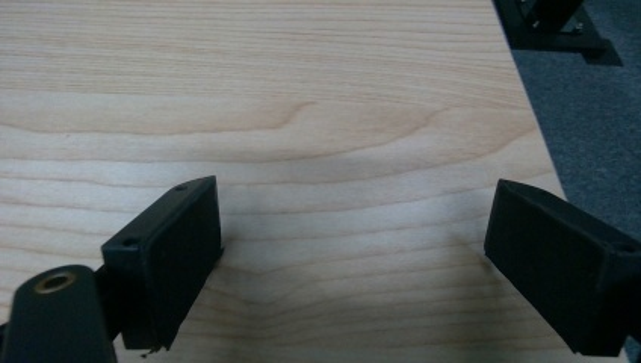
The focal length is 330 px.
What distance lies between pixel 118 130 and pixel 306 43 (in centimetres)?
8.4

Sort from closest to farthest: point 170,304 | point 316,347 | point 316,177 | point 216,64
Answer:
1. point 170,304
2. point 316,347
3. point 316,177
4. point 216,64

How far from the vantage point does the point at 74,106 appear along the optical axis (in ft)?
0.408

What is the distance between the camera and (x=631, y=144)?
92.5cm

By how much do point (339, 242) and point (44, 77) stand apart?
0.134 metres

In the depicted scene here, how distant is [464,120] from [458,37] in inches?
1.91

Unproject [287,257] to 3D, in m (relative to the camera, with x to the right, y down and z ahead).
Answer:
(-0.010, 0.023, 0.101)

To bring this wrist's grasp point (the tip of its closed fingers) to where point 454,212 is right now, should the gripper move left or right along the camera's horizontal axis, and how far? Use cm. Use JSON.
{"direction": "right", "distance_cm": 3.6}

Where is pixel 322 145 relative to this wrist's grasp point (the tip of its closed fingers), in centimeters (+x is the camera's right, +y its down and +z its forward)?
(-0.8, -1.9, 0.8)

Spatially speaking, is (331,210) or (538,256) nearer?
(538,256)

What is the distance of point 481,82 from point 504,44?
29mm

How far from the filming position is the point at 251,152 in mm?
118

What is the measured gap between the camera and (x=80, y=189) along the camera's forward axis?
10.8 cm

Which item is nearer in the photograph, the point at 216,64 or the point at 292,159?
the point at 292,159

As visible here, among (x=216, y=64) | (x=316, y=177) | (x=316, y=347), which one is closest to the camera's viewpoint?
(x=316, y=347)

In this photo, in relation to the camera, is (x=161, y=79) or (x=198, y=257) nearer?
(x=198, y=257)

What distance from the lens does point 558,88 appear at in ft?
3.340

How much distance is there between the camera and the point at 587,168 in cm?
88.1

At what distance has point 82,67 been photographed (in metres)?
0.134

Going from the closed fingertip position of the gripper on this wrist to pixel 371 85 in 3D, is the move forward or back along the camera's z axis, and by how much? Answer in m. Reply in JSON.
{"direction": "forward", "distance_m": 0.022}

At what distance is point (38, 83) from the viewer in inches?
5.08

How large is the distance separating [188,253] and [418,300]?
6.6 cm

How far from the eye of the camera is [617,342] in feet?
0.207

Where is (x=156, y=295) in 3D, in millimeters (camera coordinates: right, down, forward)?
(-31, 22, 62)

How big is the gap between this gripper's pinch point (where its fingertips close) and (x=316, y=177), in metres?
0.013

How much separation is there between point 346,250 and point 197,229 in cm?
4.7

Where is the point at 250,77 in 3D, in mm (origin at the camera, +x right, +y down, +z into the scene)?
(-28, -42, 134)
